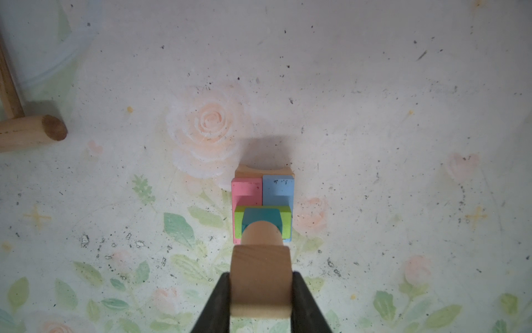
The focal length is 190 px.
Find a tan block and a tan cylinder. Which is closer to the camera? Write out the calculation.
Tan block: pixel (261, 264), depth ≈ 9.0 cm
Tan cylinder: pixel (253, 234), depth ≈ 11.8 cm
Compare the depths: 9.0 < 11.8
Closer to the camera: tan block
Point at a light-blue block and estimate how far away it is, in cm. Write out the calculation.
Location: (278, 185)
Edges: (262, 194), (293, 196)
Size in pixels = √((293 - 262)² + (196 - 194)²) = 31 px
Actual size ≈ 2.8 cm
Distance from the camera = focal length · actual size / size in pixels = 190 · 2.8 / 31 = 17.2 cm
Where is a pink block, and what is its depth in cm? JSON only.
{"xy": [246, 188], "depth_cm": 17.1}
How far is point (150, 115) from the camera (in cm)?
20.0
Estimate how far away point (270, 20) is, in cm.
17.9
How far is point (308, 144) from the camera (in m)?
0.205
